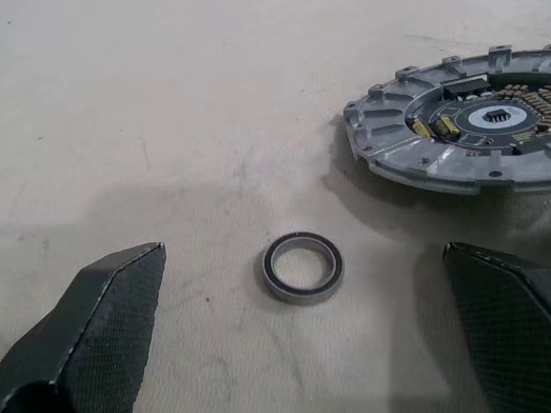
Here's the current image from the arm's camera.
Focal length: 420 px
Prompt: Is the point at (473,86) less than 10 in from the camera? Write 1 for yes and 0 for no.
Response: 1

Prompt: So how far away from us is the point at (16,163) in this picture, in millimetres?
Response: The camera is 154 mm from the point at (16,163).

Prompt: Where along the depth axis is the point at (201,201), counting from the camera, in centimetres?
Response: Somewhere near 13.4 cm.

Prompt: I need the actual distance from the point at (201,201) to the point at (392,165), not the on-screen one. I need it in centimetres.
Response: 6.0 cm or so.

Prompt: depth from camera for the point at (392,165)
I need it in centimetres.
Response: Maybe 11.5 cm.

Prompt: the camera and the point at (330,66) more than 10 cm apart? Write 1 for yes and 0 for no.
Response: 1

